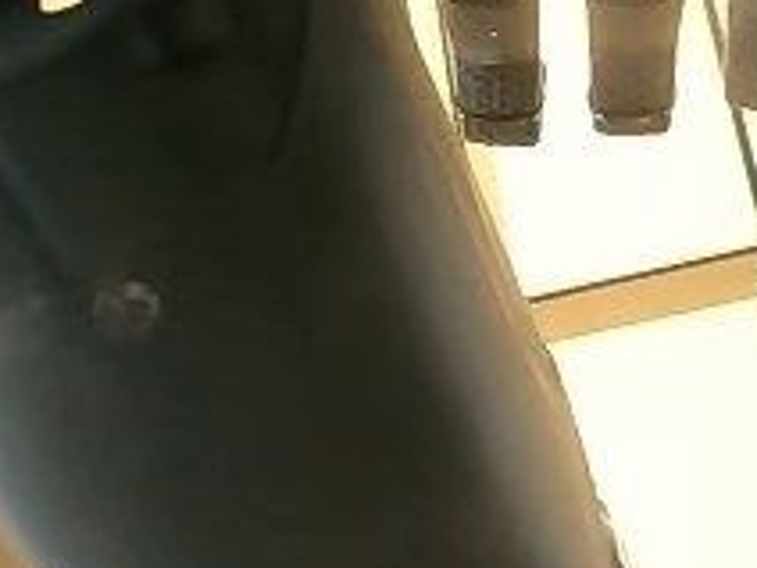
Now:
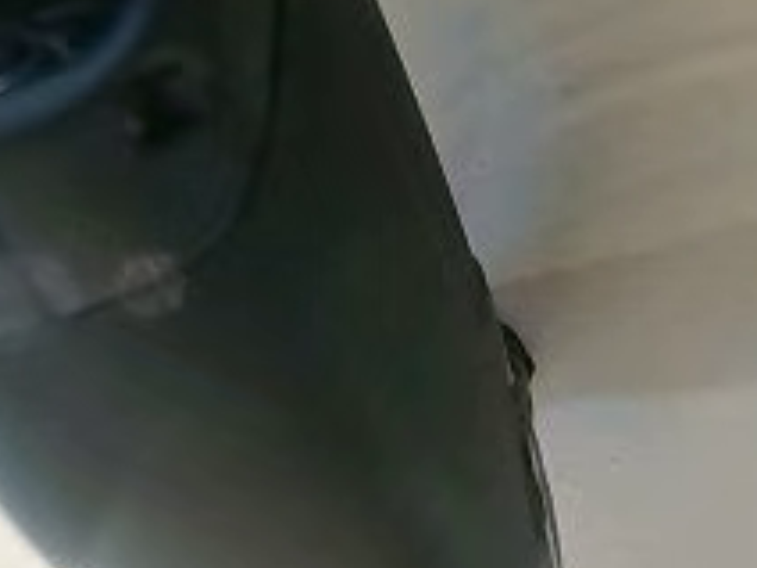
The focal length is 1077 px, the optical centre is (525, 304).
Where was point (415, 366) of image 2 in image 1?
on the gripper
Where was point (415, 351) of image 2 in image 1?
on the gripper
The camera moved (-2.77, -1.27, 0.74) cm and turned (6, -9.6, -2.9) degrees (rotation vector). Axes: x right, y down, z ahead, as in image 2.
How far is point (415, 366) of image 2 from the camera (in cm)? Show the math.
In image 1: it moves with the camera, so can't triangulate
Depth by eye ≈ 6.8 cm
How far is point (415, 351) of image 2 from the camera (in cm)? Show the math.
In image 1: it moves with the camera, so can't triangulate
Depth by eye ≈ 6.7 cm
